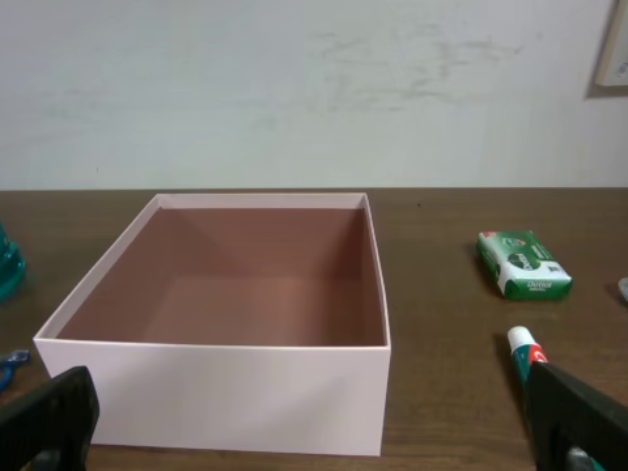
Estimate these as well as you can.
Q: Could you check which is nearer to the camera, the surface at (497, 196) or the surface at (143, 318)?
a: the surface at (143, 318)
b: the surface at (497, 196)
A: a
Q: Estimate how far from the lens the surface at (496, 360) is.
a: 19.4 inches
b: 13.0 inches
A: b
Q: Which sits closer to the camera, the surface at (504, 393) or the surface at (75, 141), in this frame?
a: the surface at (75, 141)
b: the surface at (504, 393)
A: b
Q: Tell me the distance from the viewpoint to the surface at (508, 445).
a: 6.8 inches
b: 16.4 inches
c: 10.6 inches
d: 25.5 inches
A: c
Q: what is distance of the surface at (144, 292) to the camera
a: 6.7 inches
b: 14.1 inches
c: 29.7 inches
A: b
